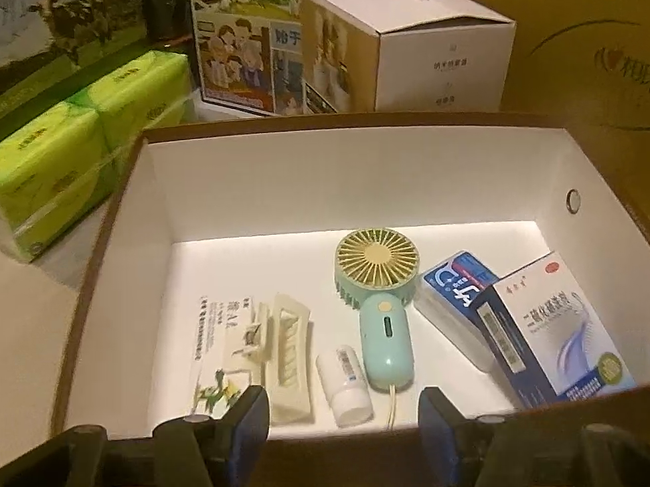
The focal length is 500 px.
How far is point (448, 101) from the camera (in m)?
0.375
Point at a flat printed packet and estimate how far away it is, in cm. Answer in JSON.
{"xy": [214, 340], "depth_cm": 32.1}
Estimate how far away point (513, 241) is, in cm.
42.9
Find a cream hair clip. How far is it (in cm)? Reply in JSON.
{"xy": [291, 354], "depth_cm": 31.8}
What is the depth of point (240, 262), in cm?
40.4
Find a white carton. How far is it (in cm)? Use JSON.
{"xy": [425, 46], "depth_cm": 32.9}
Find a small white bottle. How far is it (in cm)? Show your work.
Position in the image: (348, 387)
Opposite edges: (325, 394), (364, 380)
Apparent span = sqrt((364 - 325)^2 + (394 - 380)^2) = 41 px
True span: about 2.6 cm
Distance = focal length * true span / apparent span = 500 * 2.6 / 41 = 31.7 cm
